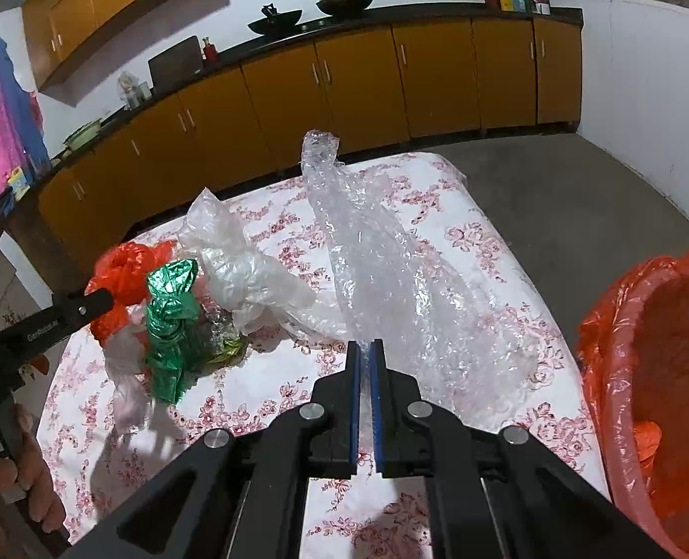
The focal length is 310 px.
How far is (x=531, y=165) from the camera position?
1.23 metres

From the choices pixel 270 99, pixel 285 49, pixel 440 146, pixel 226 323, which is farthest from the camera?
pixel 440 146

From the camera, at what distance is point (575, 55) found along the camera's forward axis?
3.371 feet

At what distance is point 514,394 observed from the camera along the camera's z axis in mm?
150

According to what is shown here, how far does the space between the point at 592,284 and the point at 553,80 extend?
132.7cm

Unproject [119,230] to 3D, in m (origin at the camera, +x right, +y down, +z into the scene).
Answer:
(-1.500, -0.313, 1.627)

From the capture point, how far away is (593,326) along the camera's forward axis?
169mm

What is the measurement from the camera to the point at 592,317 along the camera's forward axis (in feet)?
0.57

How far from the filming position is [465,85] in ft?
4.21

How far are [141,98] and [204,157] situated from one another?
2.727ft

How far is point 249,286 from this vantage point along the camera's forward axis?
201mm

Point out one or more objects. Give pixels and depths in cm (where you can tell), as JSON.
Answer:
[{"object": "red-lined bin", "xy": [676, 398]}, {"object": "bubble wrap", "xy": [391, 273], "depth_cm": 14.4}]

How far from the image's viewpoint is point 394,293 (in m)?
0.14

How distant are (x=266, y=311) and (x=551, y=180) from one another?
1.42 metres

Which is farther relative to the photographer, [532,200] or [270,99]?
[270,99]

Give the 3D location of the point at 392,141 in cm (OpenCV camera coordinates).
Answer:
(25.3, -74.1, 152.9)

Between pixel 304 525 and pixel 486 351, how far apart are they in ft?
0.49

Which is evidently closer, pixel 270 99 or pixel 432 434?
pixel 432 434
